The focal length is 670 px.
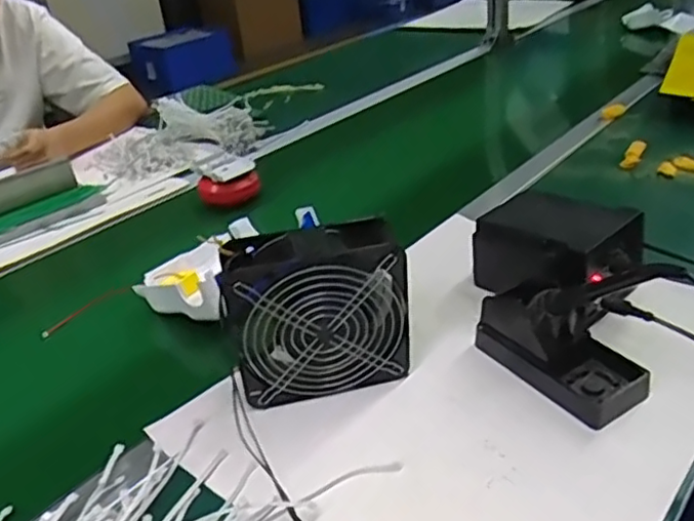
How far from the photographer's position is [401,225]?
1.889 metres

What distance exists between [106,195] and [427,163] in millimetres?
919

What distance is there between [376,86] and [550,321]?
41.22 inches

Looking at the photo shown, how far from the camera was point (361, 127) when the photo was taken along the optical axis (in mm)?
1689

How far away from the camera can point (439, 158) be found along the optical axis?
5.570ft

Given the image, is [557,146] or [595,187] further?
[557,146]

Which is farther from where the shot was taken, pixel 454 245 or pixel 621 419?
pixel 454 245

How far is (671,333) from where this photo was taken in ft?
1.951

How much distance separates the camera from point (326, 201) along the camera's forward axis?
1.861 metres

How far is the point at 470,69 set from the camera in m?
1.463

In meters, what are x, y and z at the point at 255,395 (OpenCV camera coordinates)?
(-0.080, 0.118, 0.594)

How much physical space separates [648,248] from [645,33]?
3.078 ft

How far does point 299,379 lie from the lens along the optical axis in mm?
586

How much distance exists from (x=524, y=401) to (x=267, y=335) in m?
0.233

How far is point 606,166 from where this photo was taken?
3.024ft

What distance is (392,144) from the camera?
1706 mm

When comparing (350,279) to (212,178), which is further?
(212,178)

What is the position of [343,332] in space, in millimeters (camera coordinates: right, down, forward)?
(-2, 61, 568)

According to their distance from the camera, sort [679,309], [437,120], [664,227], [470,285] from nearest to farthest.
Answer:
[679,309] → [470,285] → [664,227] → [437,120]

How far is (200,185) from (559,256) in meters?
0.543

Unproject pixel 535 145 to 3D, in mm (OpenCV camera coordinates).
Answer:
(643, -393, 2253)

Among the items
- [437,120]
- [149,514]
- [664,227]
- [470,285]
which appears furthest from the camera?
[437,120]

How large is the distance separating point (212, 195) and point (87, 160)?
0.310m
